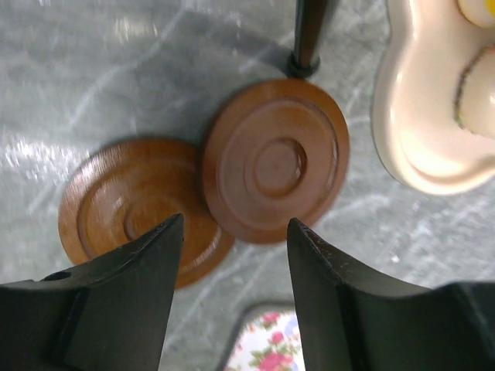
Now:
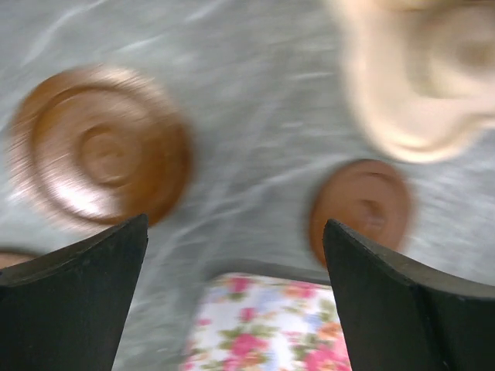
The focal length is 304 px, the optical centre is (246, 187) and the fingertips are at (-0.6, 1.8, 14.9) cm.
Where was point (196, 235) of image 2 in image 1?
[233, 277]
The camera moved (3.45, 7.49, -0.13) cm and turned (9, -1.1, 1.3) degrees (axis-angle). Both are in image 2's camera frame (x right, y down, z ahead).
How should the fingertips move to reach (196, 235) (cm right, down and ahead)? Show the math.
In image 1: (233, 277)
Lens distortion: small
Without the rotation = (233, 277) rotated by (-9, 1.1, -1.3) degrees = (241, 332)
Shift in y = 332 - 235 = 97 px
Pixels from centre = 332 - 187 = 145 px
Depth = (focal length * move down - pixels from centre * move ahead) / shift = (304 * 7.49 - 145 * (-0.13)) / 97 = (2276.96 - (-18.85)) / 97 = 2295.81 / 97 = 23.7 cm
Right of the camera = (x - centre x) * depth / focal length = (196 - 246) * 23.7 / 304 = -3.9 cm
Down from the camera = (y - centre y) * depth / focal length = (235 - 187) * 23.7 / 304 = 3.7 cm
Offset = (right, down, depth) - fingertips = (-3.9, 3.7, 23.7) - (-0.6, 1.8, 14.9) = (-3.3, 1.9, 8.8) cm
Between the fingers? no
